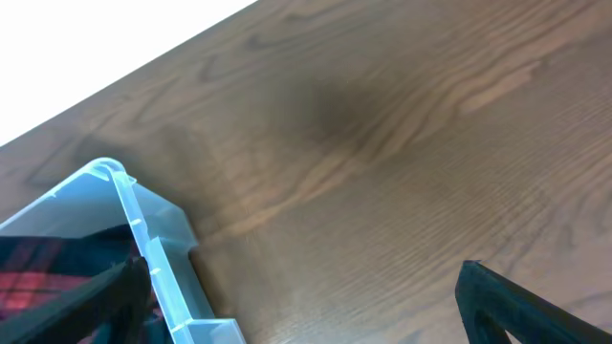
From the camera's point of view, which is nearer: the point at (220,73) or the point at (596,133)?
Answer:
the point at (596,133)
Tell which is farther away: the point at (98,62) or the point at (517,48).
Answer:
the point at (98,62)
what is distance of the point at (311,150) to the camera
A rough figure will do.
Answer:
41 cm
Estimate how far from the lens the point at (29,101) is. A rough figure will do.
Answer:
50 cm
